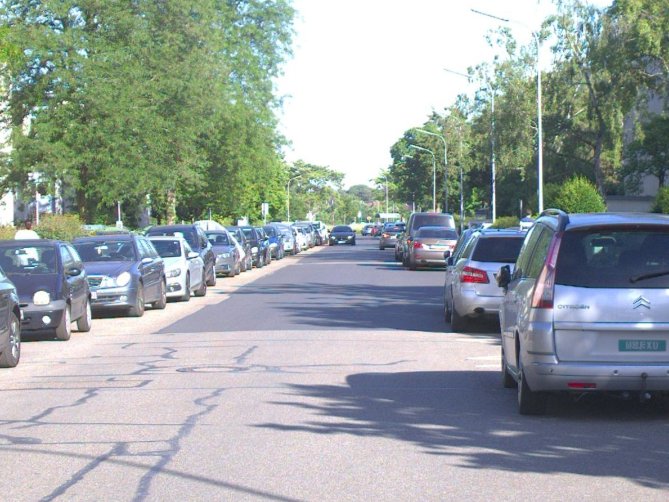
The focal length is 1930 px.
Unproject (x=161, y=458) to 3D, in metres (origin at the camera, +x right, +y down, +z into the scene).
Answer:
(-1.12, 1.33, 12.46)

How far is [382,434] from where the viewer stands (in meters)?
14.0

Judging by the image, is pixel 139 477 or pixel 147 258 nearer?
pixel 139 477

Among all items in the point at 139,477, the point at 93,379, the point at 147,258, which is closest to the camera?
the point at 139,477

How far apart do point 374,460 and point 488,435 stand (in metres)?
1.74

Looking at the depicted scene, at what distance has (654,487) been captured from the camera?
37.0 ft

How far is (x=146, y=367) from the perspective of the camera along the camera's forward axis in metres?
20.8

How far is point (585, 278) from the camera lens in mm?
14787

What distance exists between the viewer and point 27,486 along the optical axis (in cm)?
1110

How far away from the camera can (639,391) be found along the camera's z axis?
14.7 m

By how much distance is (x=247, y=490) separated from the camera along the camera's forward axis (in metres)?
10.9

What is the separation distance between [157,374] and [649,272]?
6.86 m

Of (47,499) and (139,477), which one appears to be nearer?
(47,499)

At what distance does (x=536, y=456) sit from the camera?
12.7 meters

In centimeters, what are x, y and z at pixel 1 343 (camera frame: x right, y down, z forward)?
(-350, 96, 2025)

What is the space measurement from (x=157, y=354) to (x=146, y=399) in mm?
6172

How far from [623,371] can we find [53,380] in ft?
23.0

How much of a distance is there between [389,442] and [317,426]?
1.23 m

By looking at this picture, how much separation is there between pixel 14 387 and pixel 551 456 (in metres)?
7.40

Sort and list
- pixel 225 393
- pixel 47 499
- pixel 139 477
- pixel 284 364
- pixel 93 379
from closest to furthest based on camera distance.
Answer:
pixel 47 499, pixel 139 477, pixel 225 393, pixel 93 379, pixel 284 364

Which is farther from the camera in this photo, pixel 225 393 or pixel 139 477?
pixel 225 393

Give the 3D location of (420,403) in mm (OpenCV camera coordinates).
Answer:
(732, 1287, 16401)

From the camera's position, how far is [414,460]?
12411mm
